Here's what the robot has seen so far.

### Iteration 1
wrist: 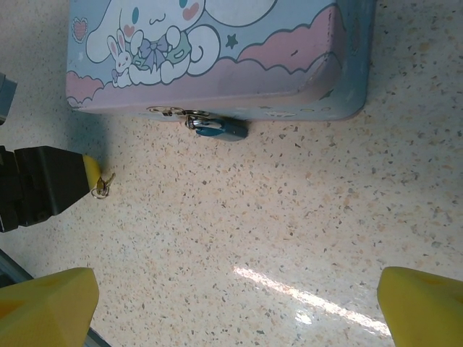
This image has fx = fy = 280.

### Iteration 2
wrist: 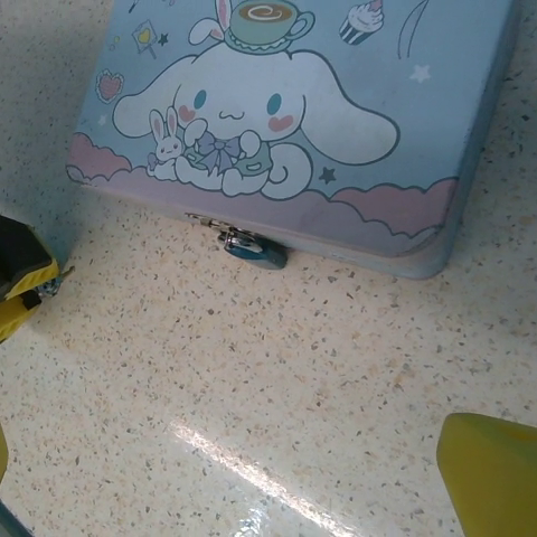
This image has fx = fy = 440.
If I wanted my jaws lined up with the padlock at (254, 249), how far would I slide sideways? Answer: right: 0.017 meters
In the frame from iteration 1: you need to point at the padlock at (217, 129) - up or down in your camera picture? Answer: up
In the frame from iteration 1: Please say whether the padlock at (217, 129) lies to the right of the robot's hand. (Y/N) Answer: N
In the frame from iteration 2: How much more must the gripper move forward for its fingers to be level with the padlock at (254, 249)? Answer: 0.121 meters
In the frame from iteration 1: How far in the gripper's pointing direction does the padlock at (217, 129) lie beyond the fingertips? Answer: 0.100 meters
